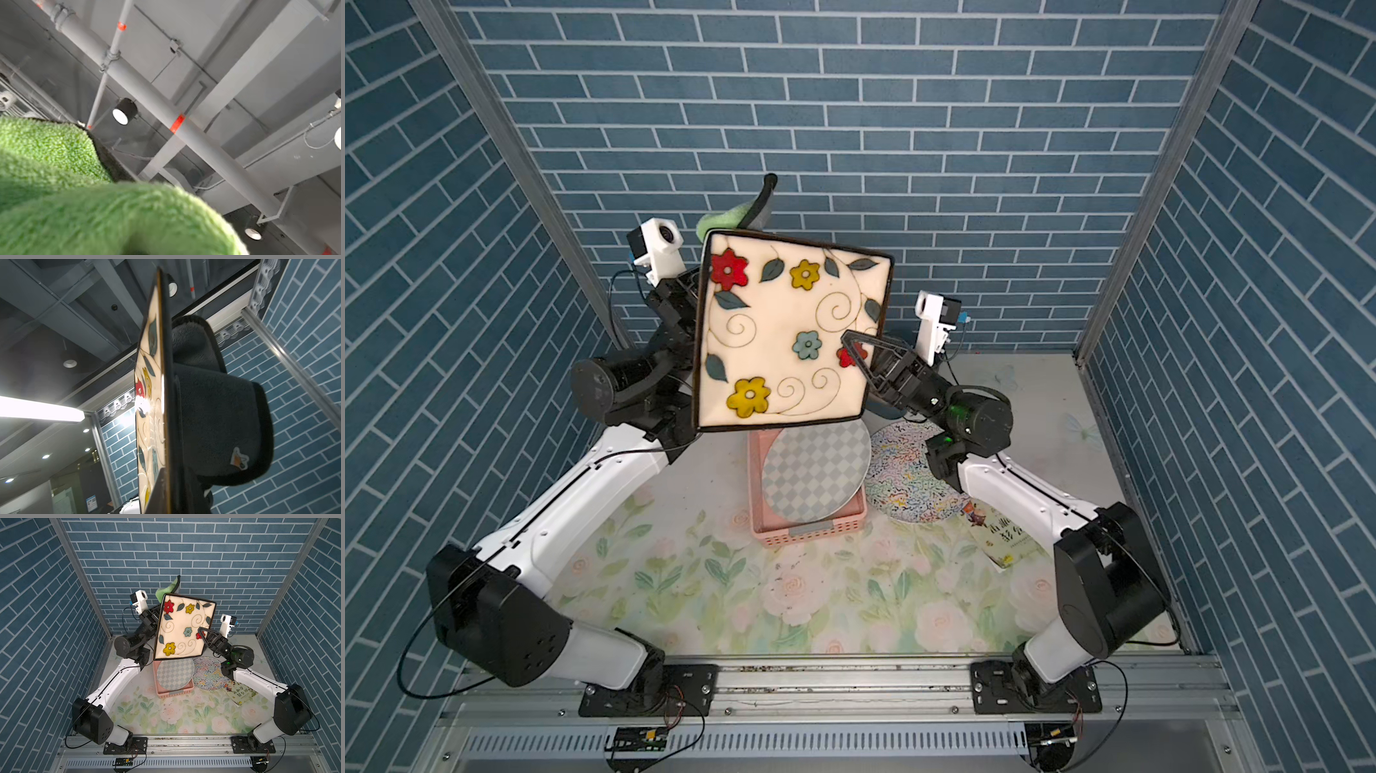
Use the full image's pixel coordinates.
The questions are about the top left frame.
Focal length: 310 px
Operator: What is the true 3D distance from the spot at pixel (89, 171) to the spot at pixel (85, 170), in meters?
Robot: I get 0.001 meters.
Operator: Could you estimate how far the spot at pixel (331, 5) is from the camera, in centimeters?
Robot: Somewhere near 160.4 centimeters.
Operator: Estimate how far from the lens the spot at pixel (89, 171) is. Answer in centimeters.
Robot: About 7.9 centimeters.
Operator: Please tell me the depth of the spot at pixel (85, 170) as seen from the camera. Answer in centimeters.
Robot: About 7.9 centimeters.
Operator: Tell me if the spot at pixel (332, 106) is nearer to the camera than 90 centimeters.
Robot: no
